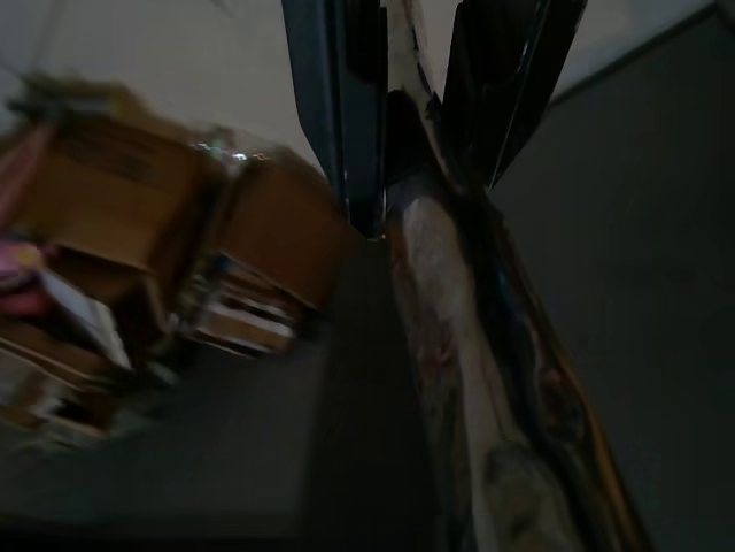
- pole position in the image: (431,265)
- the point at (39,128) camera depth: 88.4 cm
